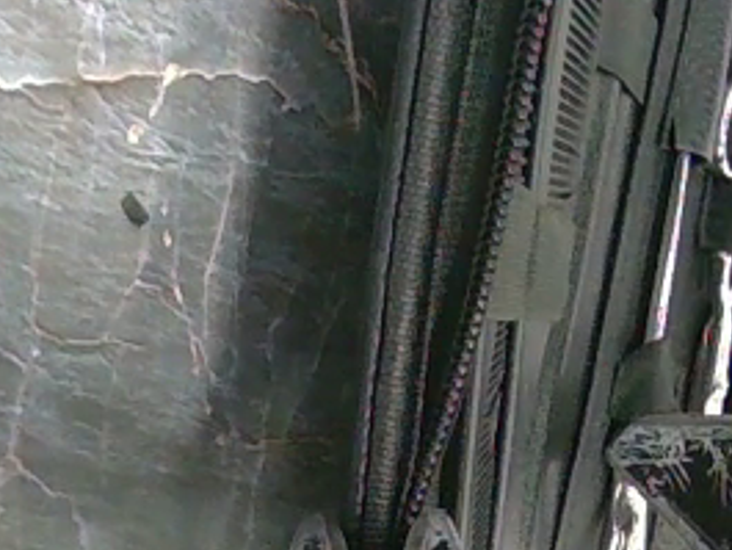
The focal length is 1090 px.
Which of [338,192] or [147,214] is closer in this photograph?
[147,214]

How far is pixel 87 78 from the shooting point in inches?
5.46

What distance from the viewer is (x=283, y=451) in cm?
17.5

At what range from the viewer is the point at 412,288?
14.6cm

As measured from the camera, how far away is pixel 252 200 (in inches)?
6.43

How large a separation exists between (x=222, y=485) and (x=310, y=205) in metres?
0.046

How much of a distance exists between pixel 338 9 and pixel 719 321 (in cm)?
15.4

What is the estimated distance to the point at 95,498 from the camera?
147 millimetres

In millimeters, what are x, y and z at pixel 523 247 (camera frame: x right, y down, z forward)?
(27, -4, 184)

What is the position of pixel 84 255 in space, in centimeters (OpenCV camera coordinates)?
(-3.6, -0.2, 14.1)

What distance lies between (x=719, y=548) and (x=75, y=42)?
0.573 feet

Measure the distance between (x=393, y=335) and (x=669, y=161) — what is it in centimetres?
12.4

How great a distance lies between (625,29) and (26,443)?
0.139 meters

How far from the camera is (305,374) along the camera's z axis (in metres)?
0.177

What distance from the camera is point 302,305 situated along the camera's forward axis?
0.174 m

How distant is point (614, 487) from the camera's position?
25.3 cm

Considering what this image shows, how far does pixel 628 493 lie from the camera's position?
0.260 meters

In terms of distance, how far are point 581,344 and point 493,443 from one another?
0.044 metres

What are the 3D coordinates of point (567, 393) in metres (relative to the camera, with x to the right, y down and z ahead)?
(0.042, 0.025, 0.223)
